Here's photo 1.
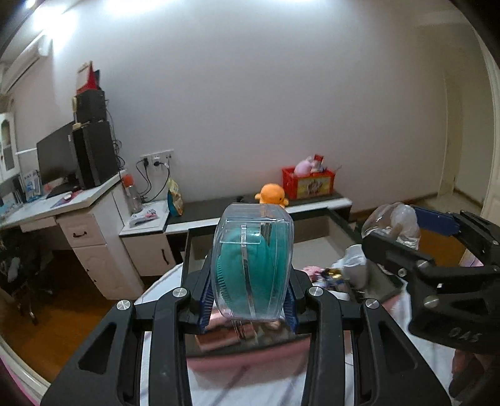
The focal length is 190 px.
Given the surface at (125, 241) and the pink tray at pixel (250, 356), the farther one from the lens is the surface at (125, 241).
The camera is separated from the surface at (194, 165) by 123 centimeters.
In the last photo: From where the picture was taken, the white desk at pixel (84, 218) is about 70 centimeters away.
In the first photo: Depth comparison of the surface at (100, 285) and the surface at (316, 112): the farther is the surface at (316, 112).
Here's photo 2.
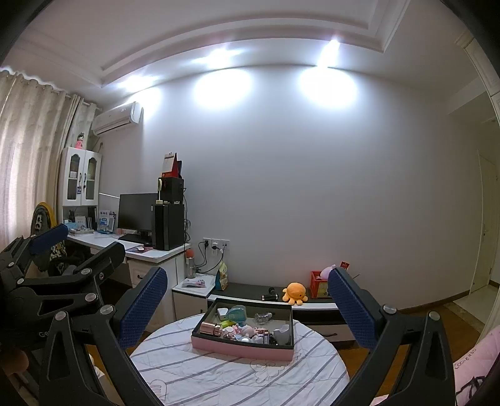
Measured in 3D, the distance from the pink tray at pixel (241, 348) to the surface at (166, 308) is 109 centimeters.
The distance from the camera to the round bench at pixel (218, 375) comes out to 34 centimeters.
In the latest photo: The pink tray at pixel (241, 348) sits 41 centimeters from the camera.
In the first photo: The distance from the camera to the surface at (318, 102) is 118 centimeters.
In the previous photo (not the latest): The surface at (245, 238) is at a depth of 8 centimeters.
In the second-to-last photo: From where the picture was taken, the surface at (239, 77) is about 103 centimeters away.
